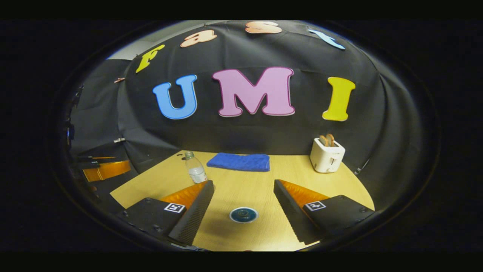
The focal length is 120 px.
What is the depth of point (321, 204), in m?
0.06
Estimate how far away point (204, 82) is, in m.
0.44
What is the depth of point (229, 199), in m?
0.40
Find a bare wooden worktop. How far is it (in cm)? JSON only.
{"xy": [245, 189], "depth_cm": 46.0}
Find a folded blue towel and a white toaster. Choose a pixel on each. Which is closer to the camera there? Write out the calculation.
Folded blue towel: pixel (239, 161), depth: about 66.1 cm
White toaster: pixel (326, 156), depth: about 41.4 cm
Compare the depths: 41.4 < 66.1
Answer: white toaster
